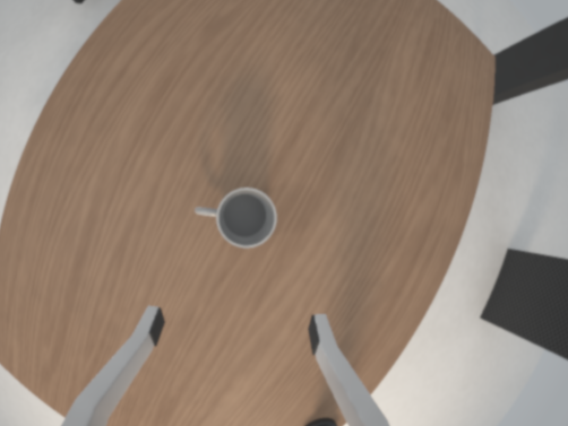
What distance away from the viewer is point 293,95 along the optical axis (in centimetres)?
43.5

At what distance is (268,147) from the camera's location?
1.407ft

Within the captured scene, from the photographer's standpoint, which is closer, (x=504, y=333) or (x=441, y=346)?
(x=441, y=346)

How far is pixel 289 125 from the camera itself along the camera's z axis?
43.4cm

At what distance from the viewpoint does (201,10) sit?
39.8cm

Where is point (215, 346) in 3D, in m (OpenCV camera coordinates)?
(-0.125, 0.252, 0.419)

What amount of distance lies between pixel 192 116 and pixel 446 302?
1.69m

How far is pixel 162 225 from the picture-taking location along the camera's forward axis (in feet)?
1.31

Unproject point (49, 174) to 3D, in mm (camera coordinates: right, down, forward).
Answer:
(-469, -85, 350)

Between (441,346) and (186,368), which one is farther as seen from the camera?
(441,346)

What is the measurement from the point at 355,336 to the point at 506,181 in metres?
1.92

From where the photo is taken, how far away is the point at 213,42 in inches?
15.96

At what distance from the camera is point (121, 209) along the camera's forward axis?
0.38 metres

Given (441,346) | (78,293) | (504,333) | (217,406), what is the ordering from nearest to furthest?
(78,293) < (217,406) < (441,346) < (504,333)

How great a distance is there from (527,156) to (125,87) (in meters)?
2.79

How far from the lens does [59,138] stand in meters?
0.35

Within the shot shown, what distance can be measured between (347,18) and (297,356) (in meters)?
0.74
